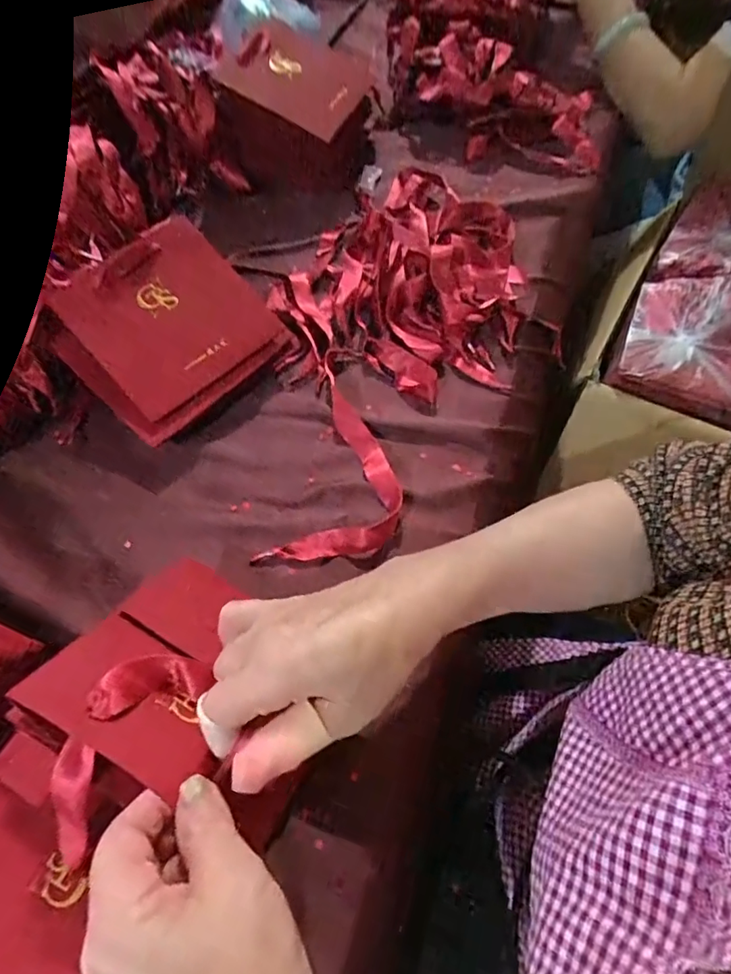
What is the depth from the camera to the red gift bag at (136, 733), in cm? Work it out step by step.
Opposite edges: (41, 665), (207, 772)
True size across the line of sight ≈ 10.0 cm
Size in pixels = √((207 − 41)² + (772 − 665)²) = 197 px
Focal length ≈ 530 px
Distance = focal length × true size / size in pixels = 530 × 10.0 / 197 = 26.9 cm
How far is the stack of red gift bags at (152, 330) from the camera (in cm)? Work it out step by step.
Opposite edges: (84, 384), (232, 267)
True size across the line of sight ≈ 16.2 cm
Size in pixels = √((232 − 84)² + (384 − 267)²) = 189 px
Distance = focal length × true size / size in pixels = 530 × 16.2 / 189 = 45.4 cm
